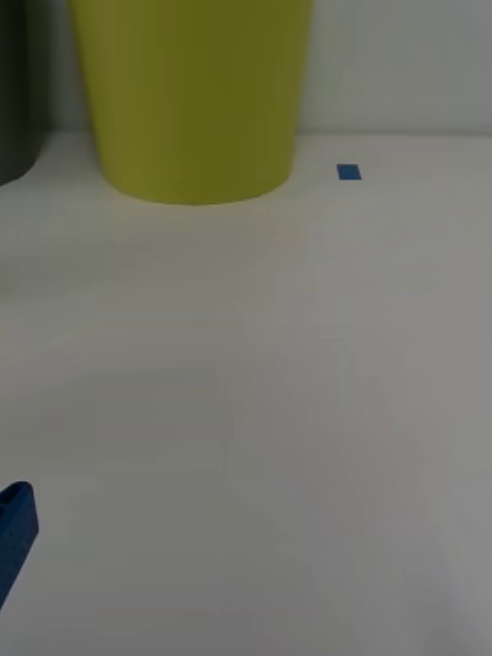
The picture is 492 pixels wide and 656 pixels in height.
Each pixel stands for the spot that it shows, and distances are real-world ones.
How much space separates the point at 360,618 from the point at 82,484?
0.12m

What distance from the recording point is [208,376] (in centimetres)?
35.0

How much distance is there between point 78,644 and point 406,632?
109mm

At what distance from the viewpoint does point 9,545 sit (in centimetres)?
13.7

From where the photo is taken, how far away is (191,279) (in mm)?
431

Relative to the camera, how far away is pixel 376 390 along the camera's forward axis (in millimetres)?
341

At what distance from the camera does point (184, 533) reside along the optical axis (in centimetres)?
27.0

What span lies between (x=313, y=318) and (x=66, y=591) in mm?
202

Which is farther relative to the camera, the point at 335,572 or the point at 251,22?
the point at 251,22

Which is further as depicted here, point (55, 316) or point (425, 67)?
point (425, 67)

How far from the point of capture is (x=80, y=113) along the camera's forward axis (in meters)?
0.66

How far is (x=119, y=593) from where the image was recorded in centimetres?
24.9

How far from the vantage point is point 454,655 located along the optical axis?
228 millimetres

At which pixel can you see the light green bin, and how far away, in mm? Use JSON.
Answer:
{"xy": [191, 18], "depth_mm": 440}

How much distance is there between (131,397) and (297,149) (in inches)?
14.70

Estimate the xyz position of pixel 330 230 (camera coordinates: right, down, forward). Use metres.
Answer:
(0.061, -0.071, 0.491)

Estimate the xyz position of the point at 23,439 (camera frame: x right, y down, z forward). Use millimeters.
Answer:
(-97, 49, 312)

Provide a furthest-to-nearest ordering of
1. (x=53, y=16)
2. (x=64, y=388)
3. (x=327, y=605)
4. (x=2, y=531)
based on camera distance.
(x=53, y=16)
(x=64, y=388)
(x=327, y=605)
(x=2, y=531)
